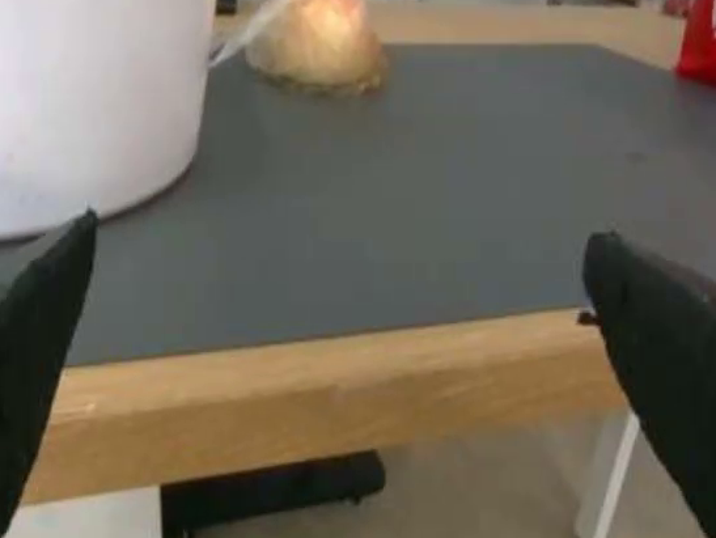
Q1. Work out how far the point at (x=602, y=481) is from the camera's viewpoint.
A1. About 129.2 centimetres.

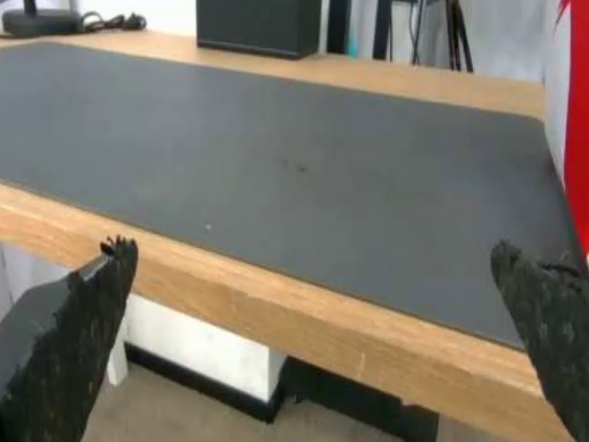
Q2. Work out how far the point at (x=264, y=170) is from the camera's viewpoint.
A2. About 37.8 centimetres.

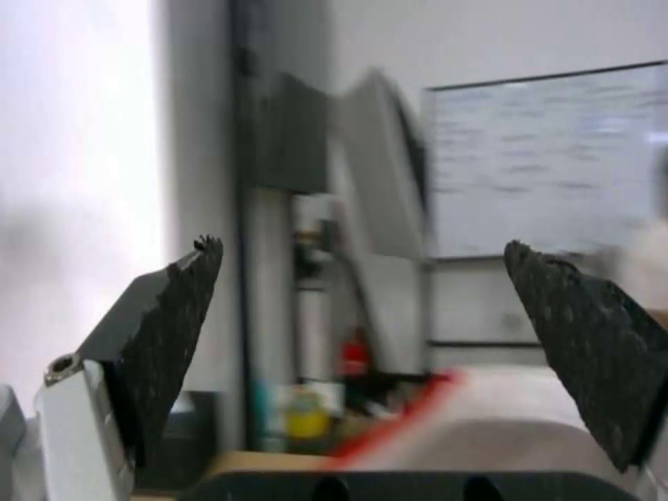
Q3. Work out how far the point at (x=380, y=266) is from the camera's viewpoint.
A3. About 292.3 centimetres.

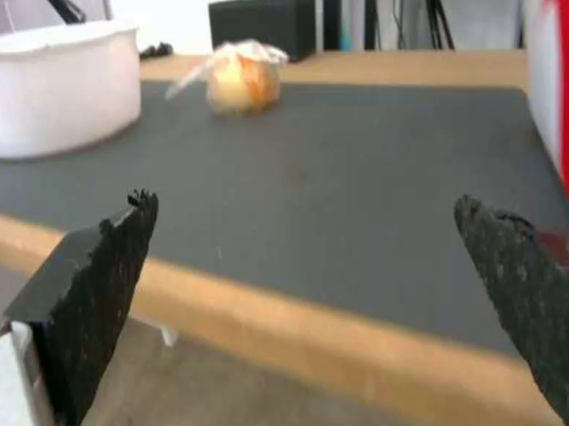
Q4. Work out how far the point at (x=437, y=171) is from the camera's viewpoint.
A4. About 32.7 centimetres.

